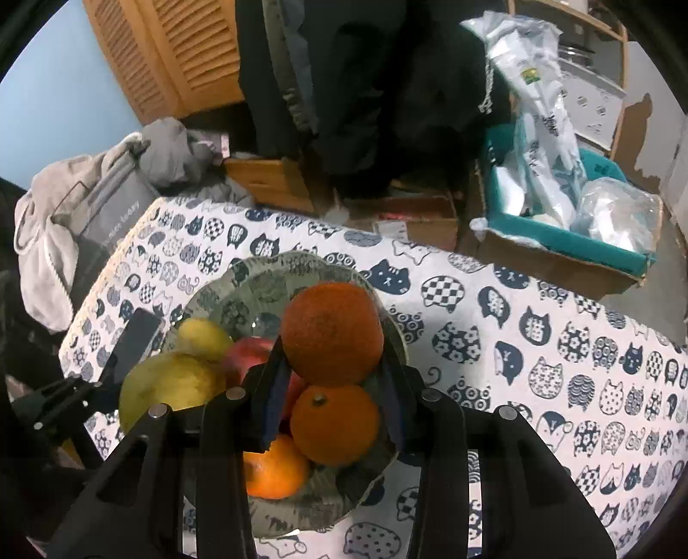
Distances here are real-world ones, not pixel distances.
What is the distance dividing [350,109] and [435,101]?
0.15 m

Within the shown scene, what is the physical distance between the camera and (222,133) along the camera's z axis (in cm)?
78.0

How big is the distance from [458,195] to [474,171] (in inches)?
6.96

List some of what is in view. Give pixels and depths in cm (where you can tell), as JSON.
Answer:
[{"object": "big mango", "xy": [172, 387], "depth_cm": 11.0}, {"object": "teal box", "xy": [559, 237]}, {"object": "smaller mango", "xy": [207, 340], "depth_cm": 20.7}, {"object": "red apple", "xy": [250, 357], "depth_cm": 17.4}, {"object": "plate", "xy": [258, 275], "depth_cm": 29.3}]

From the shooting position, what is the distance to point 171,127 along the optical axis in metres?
0.59

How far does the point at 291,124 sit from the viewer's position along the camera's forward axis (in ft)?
1.51

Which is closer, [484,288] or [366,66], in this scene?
[484,288]

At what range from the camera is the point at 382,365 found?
99 mm

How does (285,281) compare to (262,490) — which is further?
(285,281)

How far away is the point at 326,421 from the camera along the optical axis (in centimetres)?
14.7

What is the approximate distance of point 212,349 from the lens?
0.670 feet

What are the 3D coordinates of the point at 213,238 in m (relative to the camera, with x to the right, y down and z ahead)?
(-0.164, -0.056, 0.339)

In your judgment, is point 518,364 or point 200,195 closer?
point 518,364

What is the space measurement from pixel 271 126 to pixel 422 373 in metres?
0.52

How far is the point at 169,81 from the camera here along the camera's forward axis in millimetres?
533

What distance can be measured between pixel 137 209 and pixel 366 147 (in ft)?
1.61

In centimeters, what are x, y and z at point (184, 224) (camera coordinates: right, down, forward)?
(-24.4, -8.8, 38.3)

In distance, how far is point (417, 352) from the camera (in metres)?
0.19
